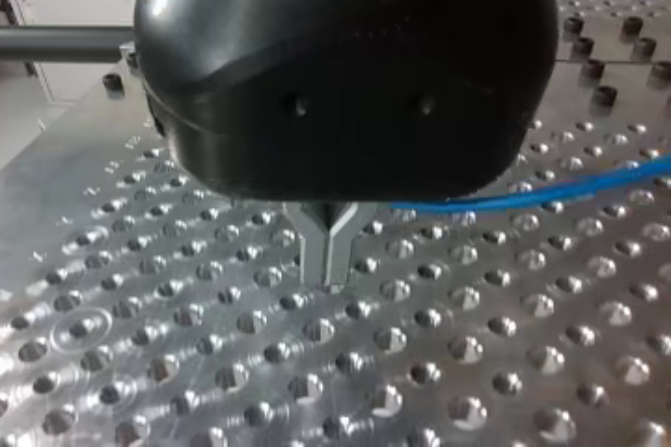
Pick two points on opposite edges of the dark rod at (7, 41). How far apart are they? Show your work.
Actual span ≈ 2.7 cm
Edges: (7, 27), (7, 60)
Apparent span = 60 - 27 = 33 px
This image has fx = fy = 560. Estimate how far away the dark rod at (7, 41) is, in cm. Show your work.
Distance from the camera = focal length × actual span / apparent span = 560 × 2.7 / 33 = 45.8 cm
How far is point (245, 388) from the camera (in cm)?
14.8
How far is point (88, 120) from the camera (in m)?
0.279
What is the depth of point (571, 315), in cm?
15.2
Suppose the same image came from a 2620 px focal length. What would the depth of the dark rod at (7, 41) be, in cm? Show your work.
Distance from the camera = focal length × actual span / apparent span = 2620 × 2.7 / 33 = 214.4 cm
